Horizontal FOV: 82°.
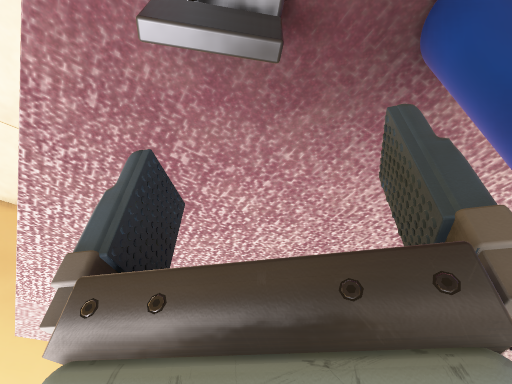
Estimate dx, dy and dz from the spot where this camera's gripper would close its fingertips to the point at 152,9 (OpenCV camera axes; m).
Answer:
(-0.056, -0.075, 0.011)

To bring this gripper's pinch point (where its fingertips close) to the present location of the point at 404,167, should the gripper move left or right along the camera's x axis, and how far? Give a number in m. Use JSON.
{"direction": "right", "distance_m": 0.043}

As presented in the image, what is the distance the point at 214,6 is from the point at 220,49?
3.3cm

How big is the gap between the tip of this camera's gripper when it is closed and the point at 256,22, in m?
0.077

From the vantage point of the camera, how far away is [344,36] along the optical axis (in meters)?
0.182

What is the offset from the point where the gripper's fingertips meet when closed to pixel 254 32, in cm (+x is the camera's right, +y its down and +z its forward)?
(-0.7, -6.4, 1.1)

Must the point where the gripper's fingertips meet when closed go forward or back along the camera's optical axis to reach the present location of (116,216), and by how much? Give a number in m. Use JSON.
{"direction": "back", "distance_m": 0.029}

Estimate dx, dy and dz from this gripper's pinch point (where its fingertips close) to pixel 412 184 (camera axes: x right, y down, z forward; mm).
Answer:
(43, 10, -38)

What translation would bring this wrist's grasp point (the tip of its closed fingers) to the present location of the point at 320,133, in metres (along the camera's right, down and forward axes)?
(0.046, -0.034, 0.106)

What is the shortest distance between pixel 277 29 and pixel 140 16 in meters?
0.065

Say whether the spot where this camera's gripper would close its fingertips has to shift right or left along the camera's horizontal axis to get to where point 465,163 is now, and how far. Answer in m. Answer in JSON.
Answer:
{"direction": "right", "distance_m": 0.053}

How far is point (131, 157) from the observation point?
0.403ft

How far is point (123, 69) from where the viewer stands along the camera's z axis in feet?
0.659

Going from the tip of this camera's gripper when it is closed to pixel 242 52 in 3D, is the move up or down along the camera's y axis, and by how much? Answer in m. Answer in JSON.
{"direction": "up", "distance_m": 0.056}

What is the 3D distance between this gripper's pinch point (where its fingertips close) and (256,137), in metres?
0.115

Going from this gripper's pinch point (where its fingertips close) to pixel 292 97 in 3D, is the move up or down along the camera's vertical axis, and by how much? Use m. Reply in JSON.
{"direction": "up", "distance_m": 0.056}

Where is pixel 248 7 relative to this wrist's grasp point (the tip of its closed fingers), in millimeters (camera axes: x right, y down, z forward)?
(-10, -88, 30)

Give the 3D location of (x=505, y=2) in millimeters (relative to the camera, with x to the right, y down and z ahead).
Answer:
(107, -81, 126)

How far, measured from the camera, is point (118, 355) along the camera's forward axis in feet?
0.203
